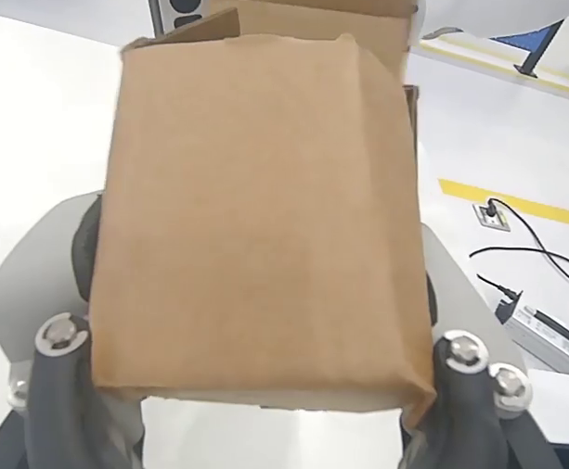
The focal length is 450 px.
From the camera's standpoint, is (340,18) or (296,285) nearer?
(296,285)

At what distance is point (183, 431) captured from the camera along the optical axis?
0.251 m

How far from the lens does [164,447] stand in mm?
242

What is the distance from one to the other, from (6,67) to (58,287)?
0.480m

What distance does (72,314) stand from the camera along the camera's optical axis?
87mm

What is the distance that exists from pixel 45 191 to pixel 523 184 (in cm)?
202.9

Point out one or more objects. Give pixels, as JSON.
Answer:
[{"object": "black floor cable", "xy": [540, 251]}]

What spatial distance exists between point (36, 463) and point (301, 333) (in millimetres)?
48

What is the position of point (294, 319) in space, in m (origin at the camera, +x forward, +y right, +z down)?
(0.083, 0.002, 0.016)

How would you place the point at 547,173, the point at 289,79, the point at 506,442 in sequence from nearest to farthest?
the point at 506,442 < the point at 289,79 < the point at 547,173

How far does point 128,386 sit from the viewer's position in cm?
8.0

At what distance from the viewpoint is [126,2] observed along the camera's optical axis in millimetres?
2254

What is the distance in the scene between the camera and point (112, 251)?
0.293 ft

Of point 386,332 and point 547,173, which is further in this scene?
point 547,173

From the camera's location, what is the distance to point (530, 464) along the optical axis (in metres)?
0.080

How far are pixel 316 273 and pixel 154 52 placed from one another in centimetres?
6.7

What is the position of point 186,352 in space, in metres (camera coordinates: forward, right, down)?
(0.081, -0.018, 0.022)

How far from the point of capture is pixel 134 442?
8.3cm
